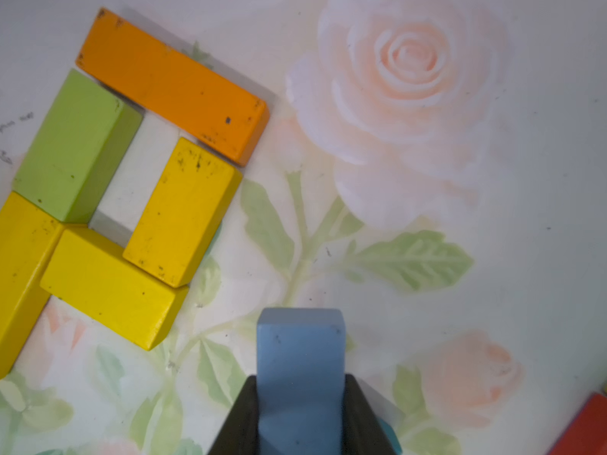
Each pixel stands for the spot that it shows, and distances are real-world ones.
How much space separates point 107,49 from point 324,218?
0.406ft

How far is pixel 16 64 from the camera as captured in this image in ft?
0.43

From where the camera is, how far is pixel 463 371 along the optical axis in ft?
0.43

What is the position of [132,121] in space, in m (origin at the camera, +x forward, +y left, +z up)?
(0.126, 0.083, 0.048)

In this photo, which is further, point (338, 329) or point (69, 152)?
point (69, 152)

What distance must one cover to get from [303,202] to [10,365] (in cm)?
17.4

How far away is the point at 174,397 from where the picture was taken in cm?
13.5

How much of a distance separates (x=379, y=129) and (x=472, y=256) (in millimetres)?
76

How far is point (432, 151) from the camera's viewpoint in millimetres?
129

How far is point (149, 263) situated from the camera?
0.12m

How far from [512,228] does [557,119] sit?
5.4 cm

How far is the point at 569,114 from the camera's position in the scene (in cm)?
12.9

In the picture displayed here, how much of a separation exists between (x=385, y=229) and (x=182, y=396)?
13.6cm

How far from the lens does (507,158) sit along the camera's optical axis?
5.10 inches

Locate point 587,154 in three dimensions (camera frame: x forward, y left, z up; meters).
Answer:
(0.130, -0.140, 0.034)

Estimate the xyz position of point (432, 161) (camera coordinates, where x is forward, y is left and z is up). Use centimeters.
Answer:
(13.0, -6.4, 3.1)

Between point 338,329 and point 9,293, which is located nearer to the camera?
point 338,329

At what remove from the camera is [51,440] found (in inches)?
5.35

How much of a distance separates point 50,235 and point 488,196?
21.3 cm

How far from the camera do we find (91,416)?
0.446 feet
